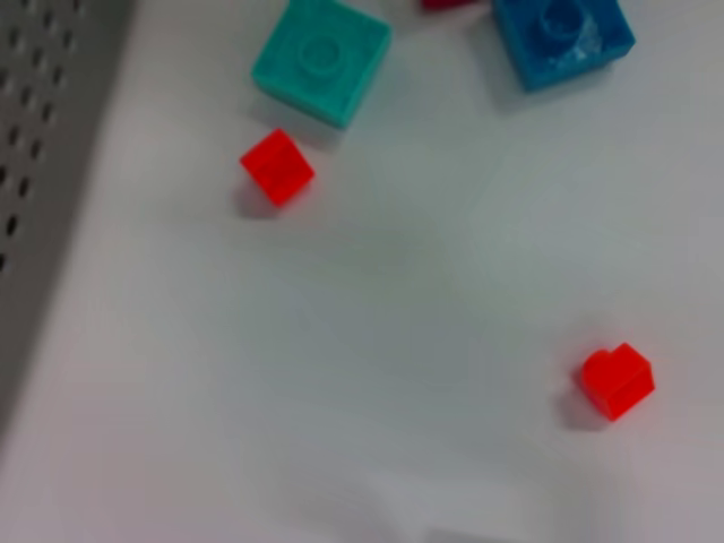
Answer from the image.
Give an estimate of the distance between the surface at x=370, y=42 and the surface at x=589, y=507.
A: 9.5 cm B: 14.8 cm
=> B
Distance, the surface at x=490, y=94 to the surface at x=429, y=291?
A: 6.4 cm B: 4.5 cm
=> A
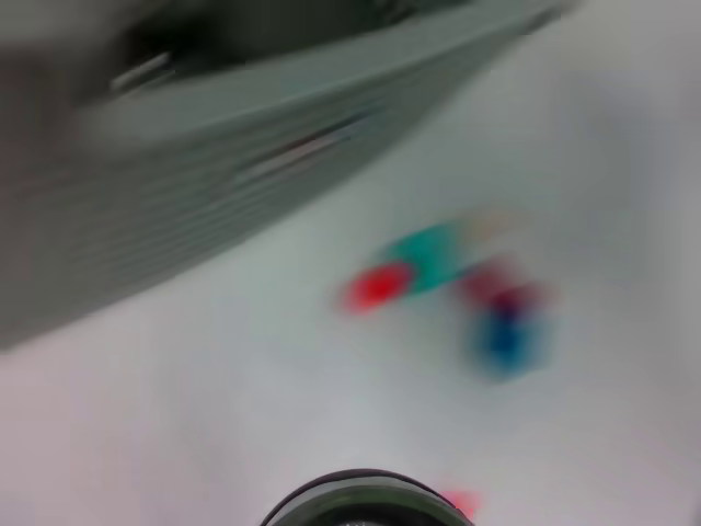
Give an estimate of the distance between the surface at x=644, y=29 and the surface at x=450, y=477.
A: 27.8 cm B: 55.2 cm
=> B
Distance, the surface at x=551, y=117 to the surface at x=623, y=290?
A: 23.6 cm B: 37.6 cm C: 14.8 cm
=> C
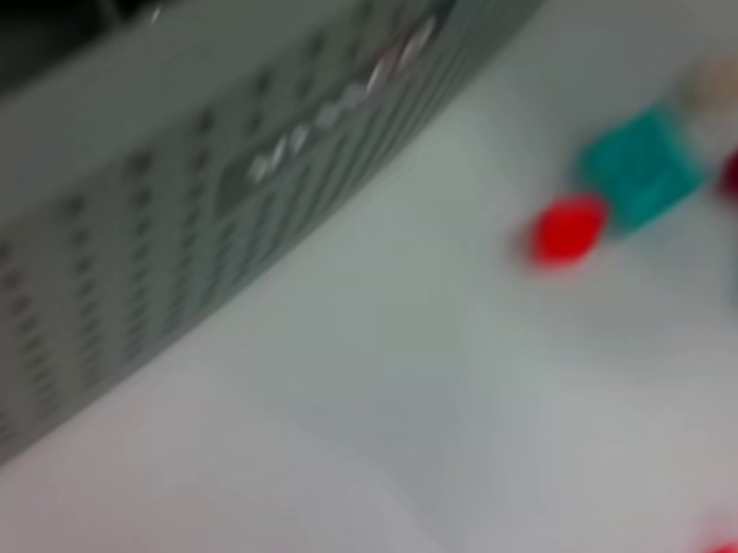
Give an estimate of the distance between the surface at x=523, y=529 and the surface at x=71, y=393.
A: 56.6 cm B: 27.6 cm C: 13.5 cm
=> C
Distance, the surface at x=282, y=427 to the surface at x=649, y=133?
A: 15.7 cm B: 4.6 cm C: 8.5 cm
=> A
